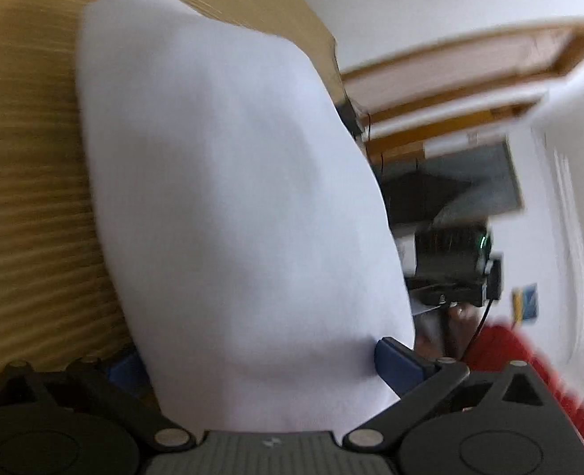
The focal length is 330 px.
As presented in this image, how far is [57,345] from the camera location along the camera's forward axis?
9.2cm

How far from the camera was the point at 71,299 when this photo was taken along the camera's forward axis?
0.331ft

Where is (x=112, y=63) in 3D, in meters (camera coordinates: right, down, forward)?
(-0.064, -0.064, 0.096)

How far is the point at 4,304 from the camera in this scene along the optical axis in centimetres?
7.6

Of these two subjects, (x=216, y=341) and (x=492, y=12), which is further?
(x=492, y=12)

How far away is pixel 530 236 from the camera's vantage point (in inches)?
107.60

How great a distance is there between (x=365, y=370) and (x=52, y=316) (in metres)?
0.12

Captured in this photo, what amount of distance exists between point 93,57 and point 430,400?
0.512 feet

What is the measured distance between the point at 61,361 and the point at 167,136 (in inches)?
3.44

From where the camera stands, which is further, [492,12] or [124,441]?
[492,12]

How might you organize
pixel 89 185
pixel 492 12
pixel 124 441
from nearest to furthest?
pixel 124 441
pixel 89 185
pixel 492 12

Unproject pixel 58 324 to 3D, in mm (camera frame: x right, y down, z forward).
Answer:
(-83, 30, 94)

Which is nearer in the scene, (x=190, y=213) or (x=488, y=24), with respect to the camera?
(x=190, y=213)

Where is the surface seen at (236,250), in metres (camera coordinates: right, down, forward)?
(-0.017, 0.004, 0.101)

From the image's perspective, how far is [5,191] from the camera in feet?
0.27

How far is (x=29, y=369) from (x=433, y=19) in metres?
0.92

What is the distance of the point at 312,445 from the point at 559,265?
12.441 feet

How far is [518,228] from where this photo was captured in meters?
2.76

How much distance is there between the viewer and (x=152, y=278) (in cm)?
10.0

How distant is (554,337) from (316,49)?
3.90 metres

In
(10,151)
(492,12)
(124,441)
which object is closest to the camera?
(124,441)

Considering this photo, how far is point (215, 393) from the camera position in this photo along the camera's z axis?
10.2cm

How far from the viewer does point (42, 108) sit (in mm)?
95
